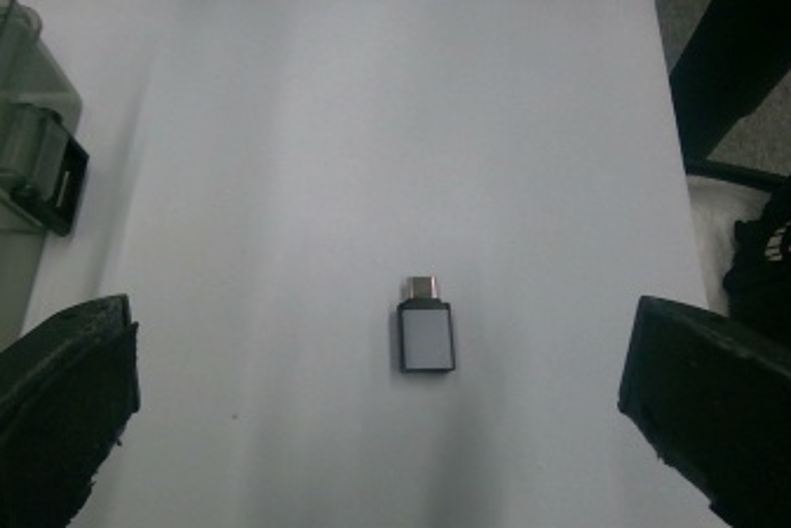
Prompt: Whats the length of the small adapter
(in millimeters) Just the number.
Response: 26

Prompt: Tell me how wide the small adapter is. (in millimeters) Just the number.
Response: 14

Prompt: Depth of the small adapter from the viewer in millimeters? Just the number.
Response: 138

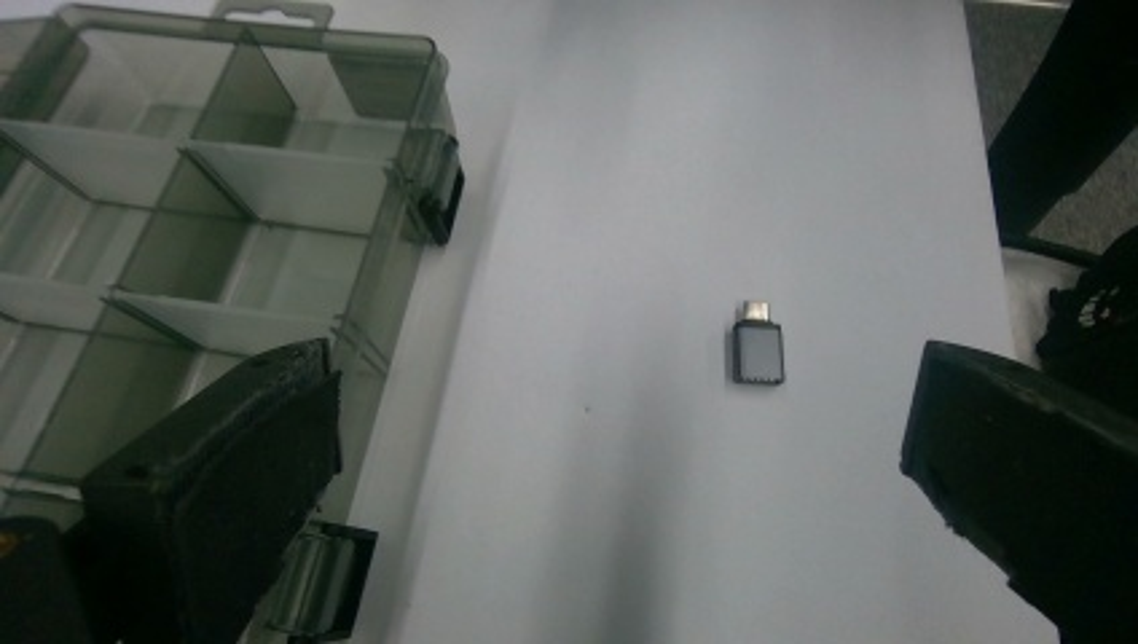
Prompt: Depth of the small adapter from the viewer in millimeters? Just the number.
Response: 179

